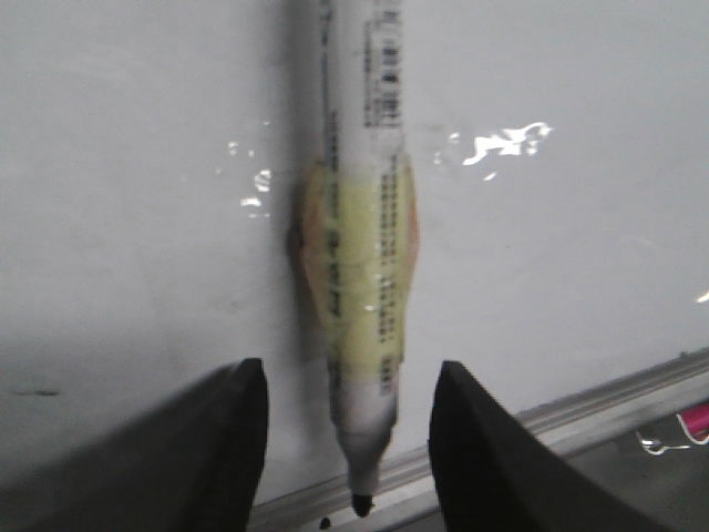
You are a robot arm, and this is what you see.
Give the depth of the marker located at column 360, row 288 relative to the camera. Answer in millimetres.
124 millimetres or so.
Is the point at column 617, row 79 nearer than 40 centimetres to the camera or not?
yes
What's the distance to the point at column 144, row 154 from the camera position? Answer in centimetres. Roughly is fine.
Estimated at 12 centimetres.
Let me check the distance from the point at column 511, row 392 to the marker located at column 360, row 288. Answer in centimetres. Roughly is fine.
It's about 9 centimetres.
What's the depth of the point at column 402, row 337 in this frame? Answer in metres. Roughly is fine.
Roughly 0.13 metres.
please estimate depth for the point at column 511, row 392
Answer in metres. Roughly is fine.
The point at column 511, row 392 sits about 0.19 metres away.
